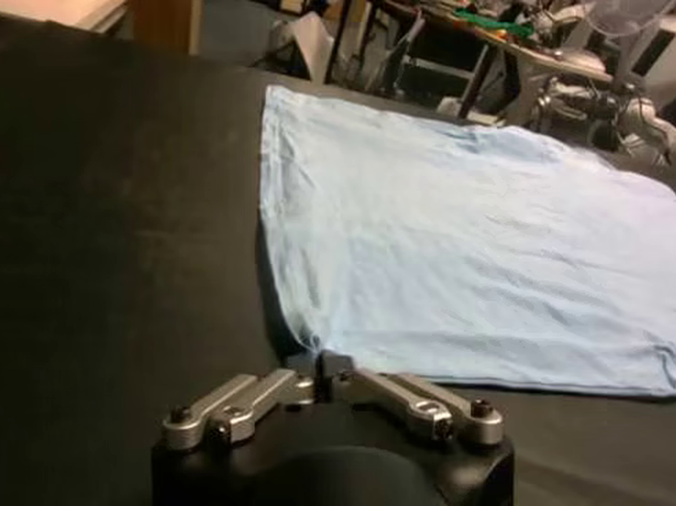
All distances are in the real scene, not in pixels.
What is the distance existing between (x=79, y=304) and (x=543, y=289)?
0.312 metres

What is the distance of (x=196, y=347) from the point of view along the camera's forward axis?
0.210 meters

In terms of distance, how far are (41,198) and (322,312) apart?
0.606ft

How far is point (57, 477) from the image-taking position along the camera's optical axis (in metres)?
0.147

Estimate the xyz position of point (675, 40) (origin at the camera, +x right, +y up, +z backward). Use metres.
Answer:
(1.226, 0.775, -1.754)

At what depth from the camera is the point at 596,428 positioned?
0.836ft

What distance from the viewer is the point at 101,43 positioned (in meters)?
0.507

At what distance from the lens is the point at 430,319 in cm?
28.9

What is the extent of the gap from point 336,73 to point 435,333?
10.695ft

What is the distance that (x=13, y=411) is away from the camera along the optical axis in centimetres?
16.0

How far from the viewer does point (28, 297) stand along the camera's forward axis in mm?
201

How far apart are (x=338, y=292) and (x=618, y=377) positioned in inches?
7.16

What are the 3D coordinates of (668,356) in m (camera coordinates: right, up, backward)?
(0.227, -0.072, -0.329)

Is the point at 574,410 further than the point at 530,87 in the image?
No

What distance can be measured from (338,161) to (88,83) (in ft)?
0.824

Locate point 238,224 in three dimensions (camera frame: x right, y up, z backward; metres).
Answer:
(-0.068, 0.019, -0.302)

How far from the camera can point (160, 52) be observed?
1.769 ft

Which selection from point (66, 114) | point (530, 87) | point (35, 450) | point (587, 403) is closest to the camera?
point (35, 450)

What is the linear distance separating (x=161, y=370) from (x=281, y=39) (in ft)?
12.323

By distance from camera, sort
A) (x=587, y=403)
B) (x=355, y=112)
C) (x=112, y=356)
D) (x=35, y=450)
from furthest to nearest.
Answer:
1. (x=355, y=112)
2. (x=587, y=403)
3. (x=112, y=356)
4. (x=35, y=450)

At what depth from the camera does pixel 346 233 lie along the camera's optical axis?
1.090ft

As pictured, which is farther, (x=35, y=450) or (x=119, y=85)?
(x=119, y=85)

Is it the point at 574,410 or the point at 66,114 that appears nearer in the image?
the point at 574,410
